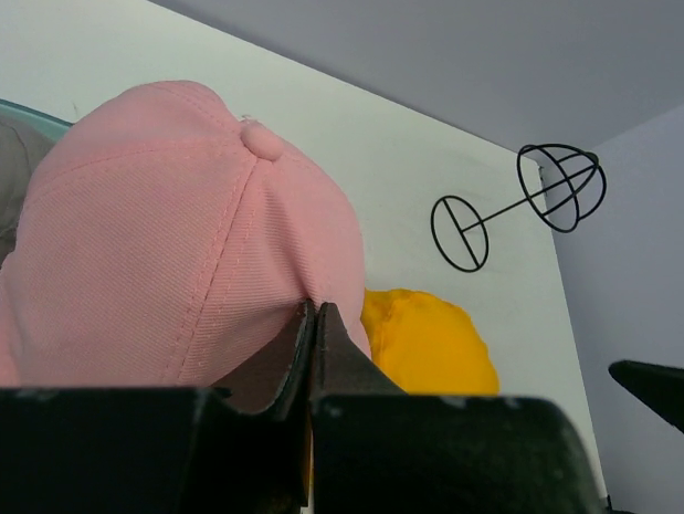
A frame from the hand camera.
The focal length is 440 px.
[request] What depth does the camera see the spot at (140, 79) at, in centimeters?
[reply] About 52.1 cm.
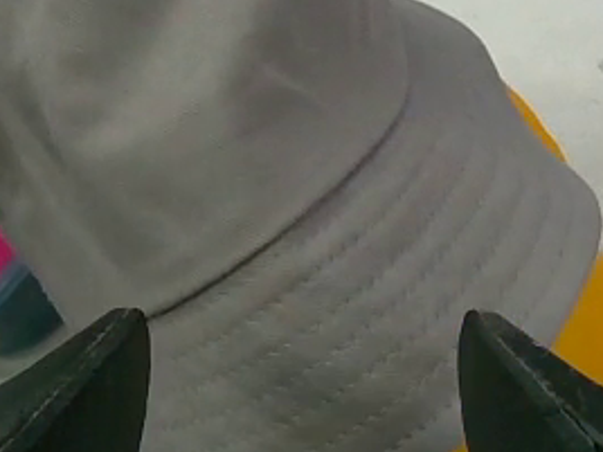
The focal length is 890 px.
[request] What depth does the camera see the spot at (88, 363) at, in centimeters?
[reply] About 11.5 cm.
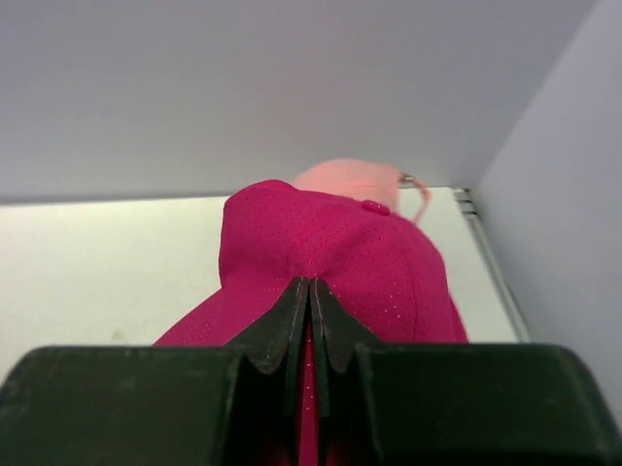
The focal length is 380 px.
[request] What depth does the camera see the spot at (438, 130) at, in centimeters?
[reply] About 66.7 cm.
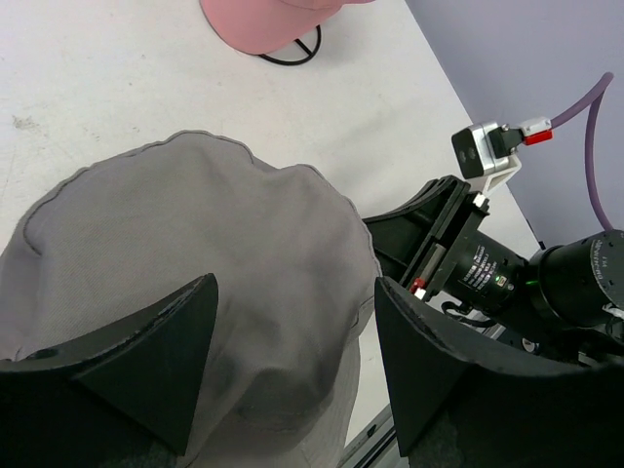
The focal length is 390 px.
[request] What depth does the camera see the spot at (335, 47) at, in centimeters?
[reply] About 55.9 cm.
